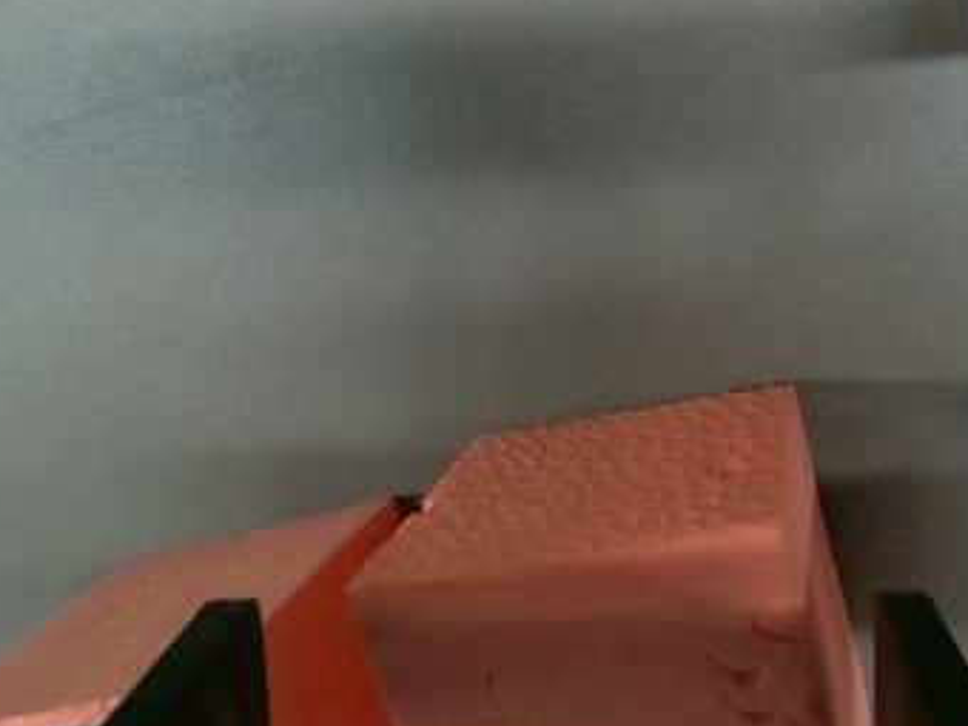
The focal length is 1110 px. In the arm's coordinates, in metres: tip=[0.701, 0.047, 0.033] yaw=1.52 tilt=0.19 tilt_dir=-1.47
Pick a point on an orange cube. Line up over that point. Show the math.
Orange cube: pixel (596, 670)
Where the gripper would land: (572, 616)
Error right in the image ≈ 0.009 m
Error up in the image ≈ 0.003 m
Image right, in the arm's axes = (cos(yaw), sin(yaw)) = (cos(1.52), sin(1.52)) = (0.051, 0.999)
Image up, in the arm's axes = (-sin(yaw), cos(yaw)) = (-0.999, 0.051)
Move = error right × image right + error up × image up = 0.009 × (0.051, 0.999) + 0.003 × (-0.999, 0.051) = (-0.003, 0.009) m
Target = tip + move = (0.701, 0.047) + (-0.003, 0.009) = (0.698, 0.056) m
Length of the move = √((-0.003)² + 0.009²) = 0.009 m
Lined up to begin with (within 0.02 m)? 0.009 < 0.02, so yes
